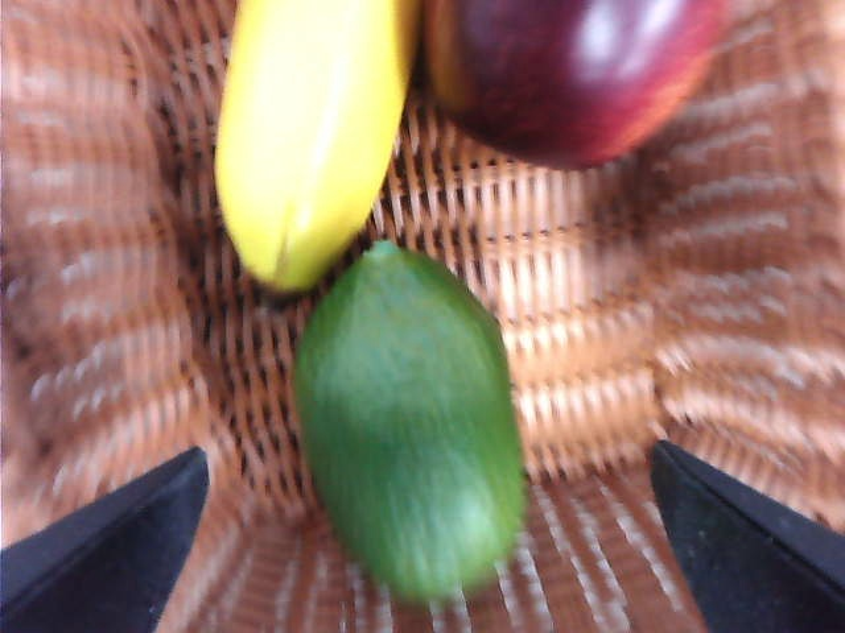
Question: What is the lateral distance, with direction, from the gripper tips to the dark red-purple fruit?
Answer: right by 2.4 cm

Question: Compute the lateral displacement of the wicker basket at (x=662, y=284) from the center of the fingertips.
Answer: right by 6.5 cm

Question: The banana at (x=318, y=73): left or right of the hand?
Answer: left

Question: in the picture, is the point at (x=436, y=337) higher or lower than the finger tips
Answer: higher

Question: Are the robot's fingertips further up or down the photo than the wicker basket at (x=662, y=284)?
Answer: down

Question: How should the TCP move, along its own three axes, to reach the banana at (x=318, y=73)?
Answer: left by 2.6 cm, up by 7.5 cm, forward by 3.8 cm

